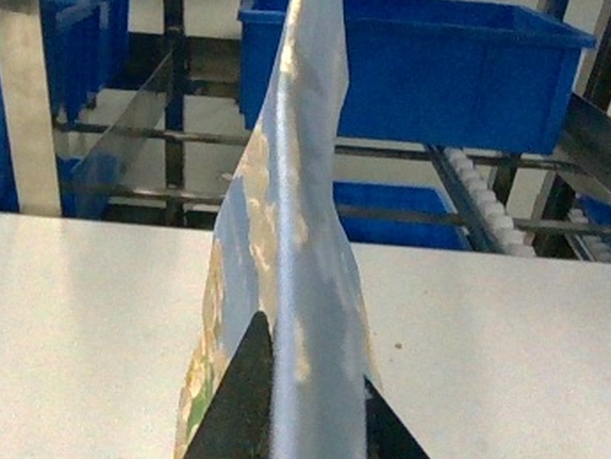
Query: Tell which is farther away: the surface at (7, 335) or the surface at (158, 257).
Result: Of the surface at (7, 335) and the surface at (158, 257), the more distant from the viewpoint is the surface at (158, 257).
Query: Work out how far the surface at (351, 429) is from the camera's viewpoint. (Unit: inches)
Result: The depth of the surface at (351, 429) is 3.1 inches.
Query: How much extra distance from the camera does the surface at (585, 165) have compared with the surface at (57, 342) (inches)?
Result: With the surface at (57, 342) set to zero depth, the surface at (585, 165) sits at 22.1 inches.
Query: What is the depth value of the surface at (199, 87) (inches)?
Result: The surface at (199, 87) has a depth from the camera of 50.5 inches.
Query: Where along the depth axis is the surface at (266, 376), counting from the camera (inches)?
Result: The distance from the camera to the surface at (266, 376) comes out to 3.3 inches.
Query: In the actual world, the surface at (199, 87) is how far from the surface at (266, 376) (inches)?
Result: Taking depth into account, the surface at (199, 87) and the surface at (266, 376) are 49.1 inches apart.
